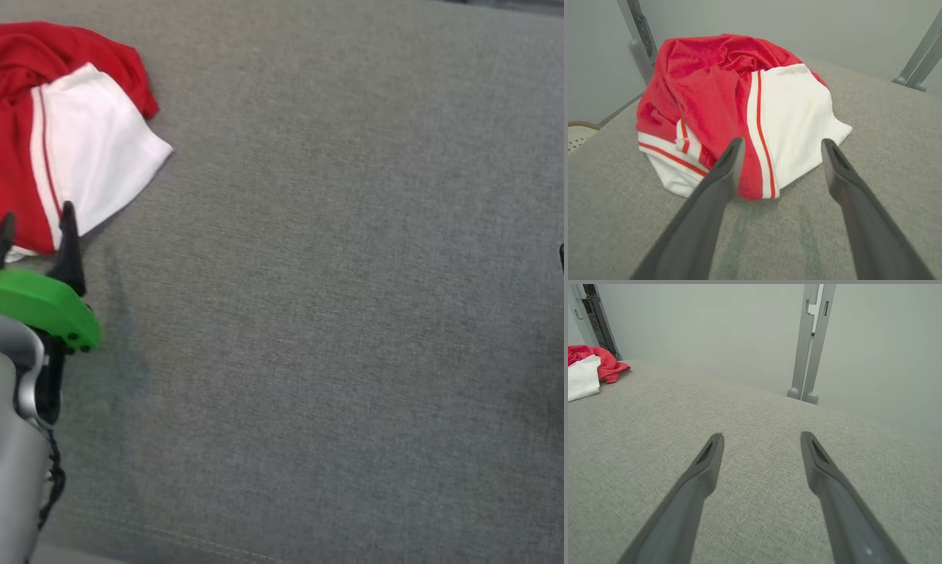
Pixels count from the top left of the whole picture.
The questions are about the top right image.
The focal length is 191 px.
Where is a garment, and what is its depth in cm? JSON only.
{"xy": [735, 108], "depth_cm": 16.3}
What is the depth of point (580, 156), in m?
0.180
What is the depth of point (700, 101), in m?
0.147
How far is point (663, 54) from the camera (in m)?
0.189
